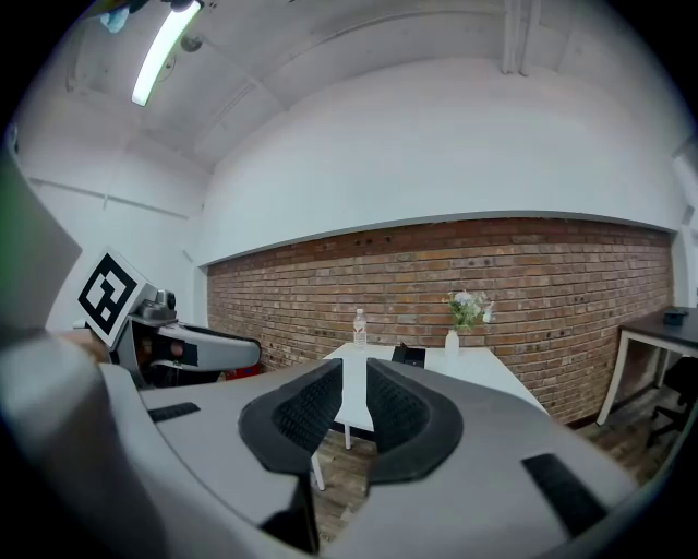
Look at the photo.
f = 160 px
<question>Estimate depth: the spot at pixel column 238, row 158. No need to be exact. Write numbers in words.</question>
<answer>one hundred sixty-four centimetres</answer>
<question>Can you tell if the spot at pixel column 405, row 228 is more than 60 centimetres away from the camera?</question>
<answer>yes</answer>
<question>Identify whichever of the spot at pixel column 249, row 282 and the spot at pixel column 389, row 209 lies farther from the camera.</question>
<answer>the spot at pixel column 249, row 282</answer>
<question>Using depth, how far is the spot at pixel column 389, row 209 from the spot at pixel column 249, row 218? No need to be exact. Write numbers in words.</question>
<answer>one hundred twenty-six centimetres</answer>
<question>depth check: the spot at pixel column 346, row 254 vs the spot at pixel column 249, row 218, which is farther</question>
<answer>the spot at pixel column 249, row 218</answer>
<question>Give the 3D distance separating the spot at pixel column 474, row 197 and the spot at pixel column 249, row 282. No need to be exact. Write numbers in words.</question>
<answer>one hundred eighty-seven centimetres</answer>
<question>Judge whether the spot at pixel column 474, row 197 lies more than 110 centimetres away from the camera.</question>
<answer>no</answer>
